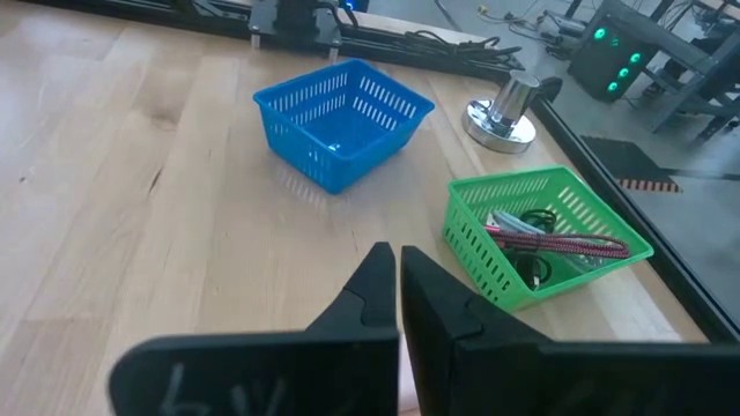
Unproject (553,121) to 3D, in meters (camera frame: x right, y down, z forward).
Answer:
(0.264, -0.121, 0.541)

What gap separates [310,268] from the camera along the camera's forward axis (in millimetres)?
287

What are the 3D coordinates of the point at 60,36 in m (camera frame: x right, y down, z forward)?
(-0.351, -0.191, 0.420)

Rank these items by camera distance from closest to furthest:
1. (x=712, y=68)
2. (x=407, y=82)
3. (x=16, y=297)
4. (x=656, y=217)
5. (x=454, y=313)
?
(x=454, y=313) → (x=16, y=297) → (x=407, y=82) → (x=656, y=217) → (x=712, y=68)

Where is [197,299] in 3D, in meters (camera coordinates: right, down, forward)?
(-0.116, 0.063, 0.248)

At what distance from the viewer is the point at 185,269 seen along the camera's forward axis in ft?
0.858

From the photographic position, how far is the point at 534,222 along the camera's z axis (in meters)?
0.371

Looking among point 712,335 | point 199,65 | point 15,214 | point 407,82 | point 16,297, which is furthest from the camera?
point 407,82

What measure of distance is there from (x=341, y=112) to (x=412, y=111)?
0.283ft

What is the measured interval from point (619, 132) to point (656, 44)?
777mm

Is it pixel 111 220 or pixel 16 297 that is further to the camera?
pixel 111 220

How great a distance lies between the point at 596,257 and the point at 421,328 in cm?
30.0

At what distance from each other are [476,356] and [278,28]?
1.777 feet

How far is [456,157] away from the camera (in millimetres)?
439

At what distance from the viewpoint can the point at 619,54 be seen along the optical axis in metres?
3.014

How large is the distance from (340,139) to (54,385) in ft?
0.998

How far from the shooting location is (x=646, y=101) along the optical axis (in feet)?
10.612

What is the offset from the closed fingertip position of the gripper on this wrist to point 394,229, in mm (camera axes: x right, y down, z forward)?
(11, 3, 228)

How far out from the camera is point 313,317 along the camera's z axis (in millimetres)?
261

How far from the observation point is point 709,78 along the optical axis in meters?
2.729

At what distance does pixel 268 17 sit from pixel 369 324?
0.549 metres

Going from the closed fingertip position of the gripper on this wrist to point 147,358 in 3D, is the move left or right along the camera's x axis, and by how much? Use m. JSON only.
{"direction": "left", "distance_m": 0.031}

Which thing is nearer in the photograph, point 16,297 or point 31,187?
point 16,297

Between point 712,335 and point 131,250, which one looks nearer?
point 131,250

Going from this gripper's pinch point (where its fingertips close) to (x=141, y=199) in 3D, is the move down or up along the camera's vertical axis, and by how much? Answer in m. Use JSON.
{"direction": "up", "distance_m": 0.023}

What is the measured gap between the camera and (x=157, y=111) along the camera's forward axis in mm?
369

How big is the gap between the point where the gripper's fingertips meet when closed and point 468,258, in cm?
21.2
